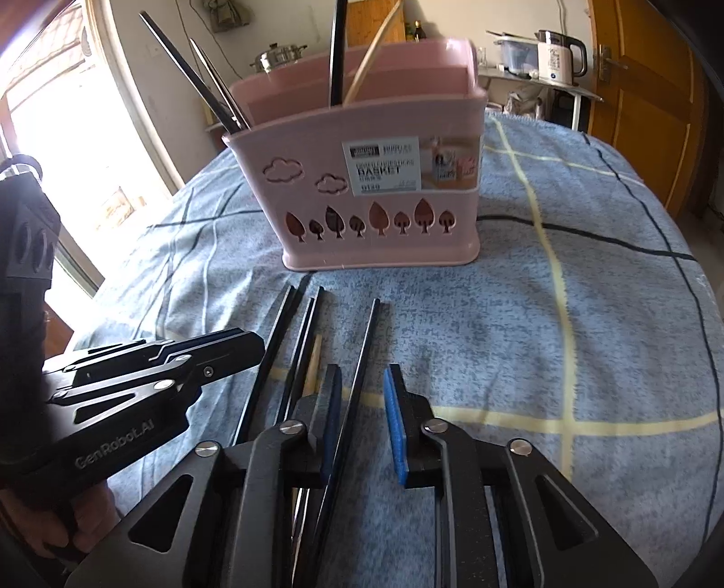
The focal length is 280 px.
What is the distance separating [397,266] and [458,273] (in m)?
0.04

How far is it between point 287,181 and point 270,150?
23 millimetres

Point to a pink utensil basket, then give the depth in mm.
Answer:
(311, 198), 157 mm

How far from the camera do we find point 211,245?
25.0cm

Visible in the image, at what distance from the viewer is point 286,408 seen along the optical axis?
0.444ft

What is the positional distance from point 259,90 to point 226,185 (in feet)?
0.78

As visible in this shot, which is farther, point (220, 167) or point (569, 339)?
point (220, 167)

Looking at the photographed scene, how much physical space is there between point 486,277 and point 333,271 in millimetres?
102

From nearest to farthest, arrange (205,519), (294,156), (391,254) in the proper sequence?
(205,519), (294,156), (391,254)

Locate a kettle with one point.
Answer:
(560,57)

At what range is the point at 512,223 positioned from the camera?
0.615 ft

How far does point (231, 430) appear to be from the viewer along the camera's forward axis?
0.14m

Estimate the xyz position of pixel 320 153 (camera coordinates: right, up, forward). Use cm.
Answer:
(-2.1, 7.9, 13.1)

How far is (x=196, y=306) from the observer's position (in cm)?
20.0

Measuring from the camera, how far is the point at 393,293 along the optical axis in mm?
170

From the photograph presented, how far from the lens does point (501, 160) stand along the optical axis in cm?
25.1

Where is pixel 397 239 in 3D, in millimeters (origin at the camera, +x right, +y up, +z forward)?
(24, 42, 175)

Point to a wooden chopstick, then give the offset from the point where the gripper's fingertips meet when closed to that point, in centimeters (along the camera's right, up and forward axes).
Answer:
(314,363), offset (-2.6, 0.4, 2.1)

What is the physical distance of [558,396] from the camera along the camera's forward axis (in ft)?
0.35

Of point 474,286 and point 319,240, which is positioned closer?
point 474,286

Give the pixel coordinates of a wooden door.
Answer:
[641,90]
